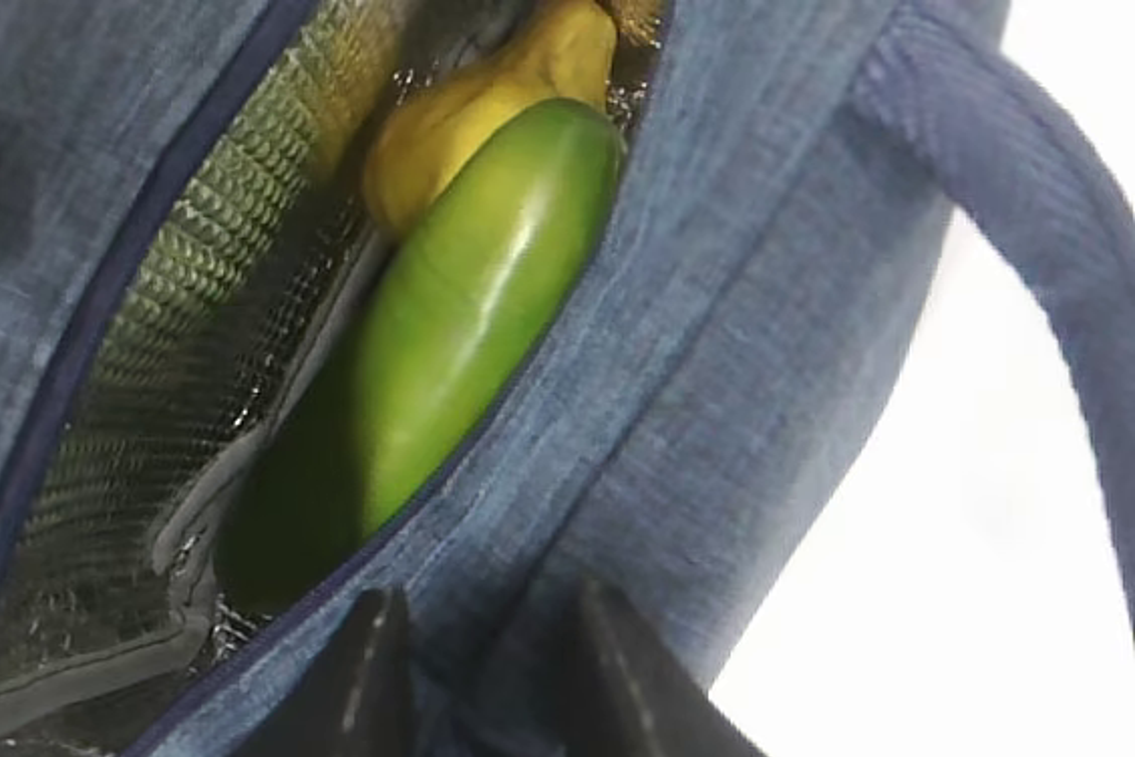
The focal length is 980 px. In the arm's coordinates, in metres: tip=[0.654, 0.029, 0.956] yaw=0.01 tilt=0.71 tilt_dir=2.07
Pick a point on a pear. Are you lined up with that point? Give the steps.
Pear: pixel (473, 103)
Spot straight below the gripper: (486, 653)
Offset right in the image ≈ -0.036 m
Offset up in the image ≈ 0.127 m
Image right, in the arm's axes = (cos(yaw), sin(yaw)) = (cos(0.01), sin(0.01)) = (1.000, 0.010)
Image up, in the arm's axes = (-sin(yaw), cos(yaw)) = (-0.010, 1.000)
Move = offset right · image right + offset up · image up = -0.036 · (1.000, 0.010) + 0.127 · (-0.010, 1.000) = (-0.037, 0.127) m
Goal = tip + move = (0.654, 0.029) + (-0.037, 0.127) = (0.617, 0.156) m
Length of the move = √((-0.037)² + 0.127²) = 0.132 m
Lined up (within 0.02 m)? 0.132 ≥ 0.02, so no
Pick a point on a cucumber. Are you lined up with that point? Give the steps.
Cucumber: pixel (453, 325)
Spot straight below the gripper: (486, 653)
Offset right in the image ≈ -0.040 m
Offset up in the image ≈ 0.072 m
Image right, in the arm's axes = (cos(yaw), sin(yaw)) = (cos(0.01), sin(0.01)) = (1.000, 0.010)
Image up, in the arm's axes = (-sin(yaw), cos(yaw)) = (-0.010, 1.000)
Move = offset right · image right + offset up · image up = -0.040 · (1.000, 0.010) + 0.072 · (-0.010, 1.000) = (-0.041, 0.072) m
Goal = tip + move = (0.654, 0.029) + (-0.041, 0.072) = (0.613, 0.101) m
Length of the move = √((-0.041)² + 0.072²) = 0.083 m
Lined up (within 0.02 m)? 0.083 ≥ 0.02, so no
